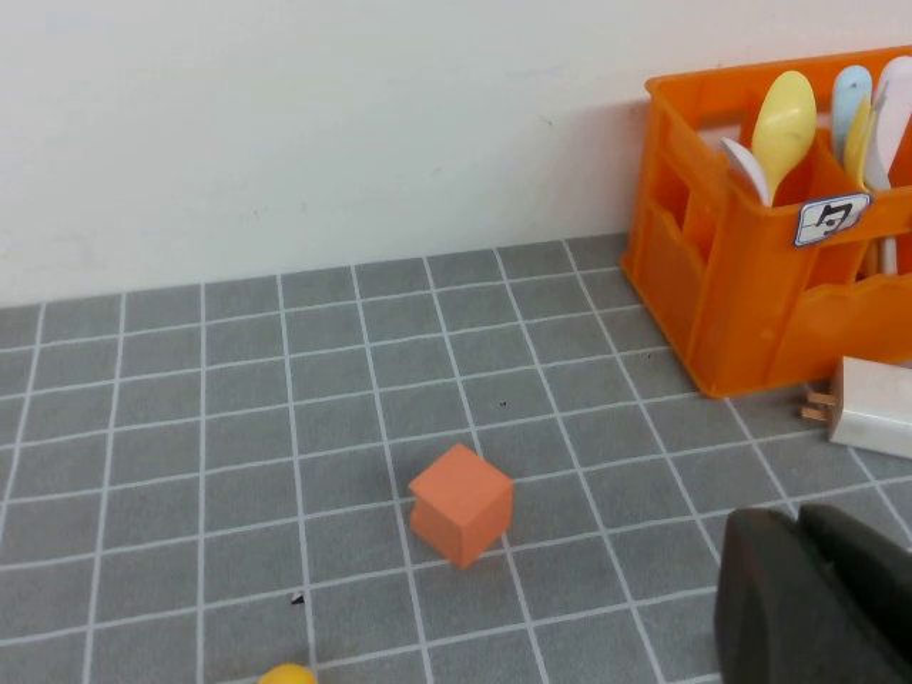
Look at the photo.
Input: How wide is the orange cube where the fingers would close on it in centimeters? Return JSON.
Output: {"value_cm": 5.3}
